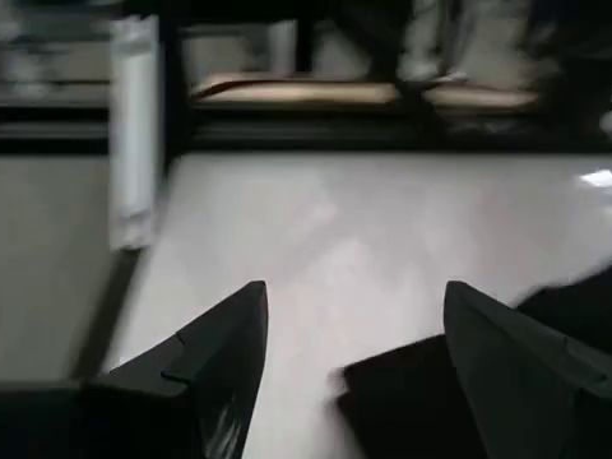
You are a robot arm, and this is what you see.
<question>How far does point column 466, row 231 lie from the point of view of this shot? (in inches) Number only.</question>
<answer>11.4</answer>
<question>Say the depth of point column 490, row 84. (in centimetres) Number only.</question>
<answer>39.7</answer>
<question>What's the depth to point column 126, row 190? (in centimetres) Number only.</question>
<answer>27.1</answer>
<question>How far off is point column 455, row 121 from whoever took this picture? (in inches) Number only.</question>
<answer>14.5</answer>
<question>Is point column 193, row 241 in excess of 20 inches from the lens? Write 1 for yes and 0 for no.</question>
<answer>0</answer>
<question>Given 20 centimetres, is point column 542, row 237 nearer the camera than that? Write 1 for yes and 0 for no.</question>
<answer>0</answer>
